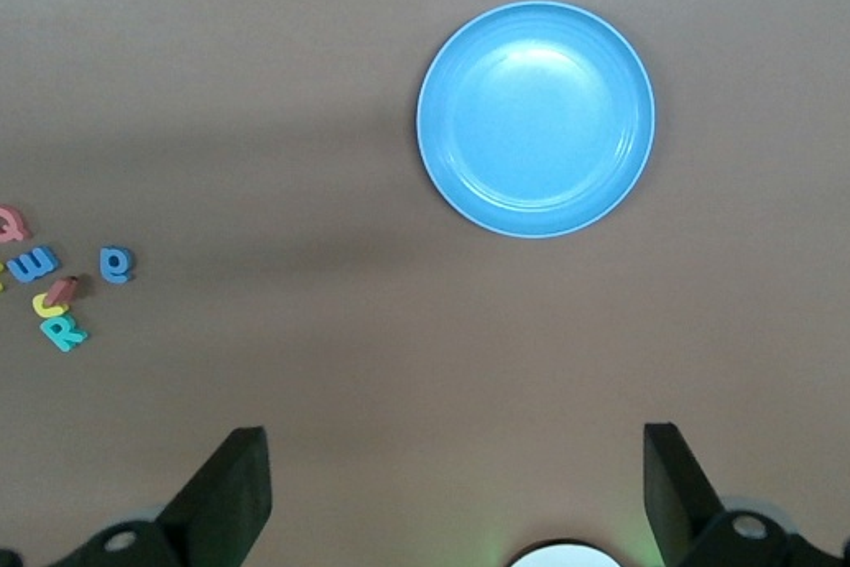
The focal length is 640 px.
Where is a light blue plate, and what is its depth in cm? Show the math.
Pixel: (535, 119)
Endpoints: (415, 119), (655, 119)
Apparent span = 655 − 415 = 240 px
Actual span ≈ 19.9 cm
Distance from the camera = focal length × actual span ÷ apparent span = 640 × 19.9 ÷ 240 = 53.1 cm
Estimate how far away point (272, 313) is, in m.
0.592
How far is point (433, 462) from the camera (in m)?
0.643
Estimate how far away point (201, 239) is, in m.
0.570
